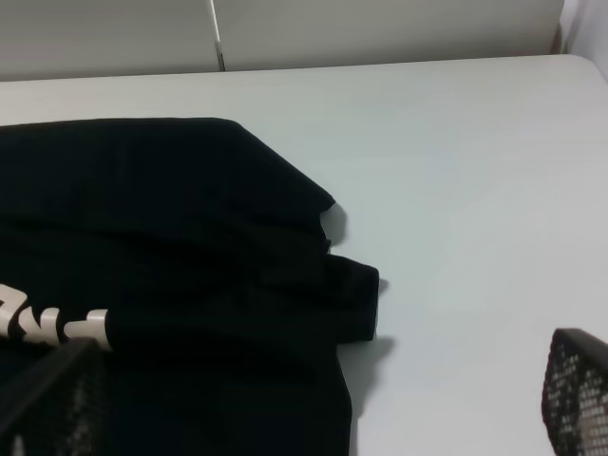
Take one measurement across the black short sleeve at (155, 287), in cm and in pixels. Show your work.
Real size ≈ 27.7 cm
Edge pixels: (9, 287), (377, 287)
Size in pixels = 377 - 9 = 368 px
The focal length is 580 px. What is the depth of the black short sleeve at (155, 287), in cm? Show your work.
Distance from the camera = focal length * real size / size in pixels = 580 * 27.7 / 368 = 43.7 cm
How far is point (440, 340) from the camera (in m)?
0.421
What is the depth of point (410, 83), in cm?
64.7
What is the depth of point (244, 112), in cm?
62.9
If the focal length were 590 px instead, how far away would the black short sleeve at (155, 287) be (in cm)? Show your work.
Distance from the camera = focal length * real size / size in pixels = 590 * 27.7 / 368 = 44.4 cm
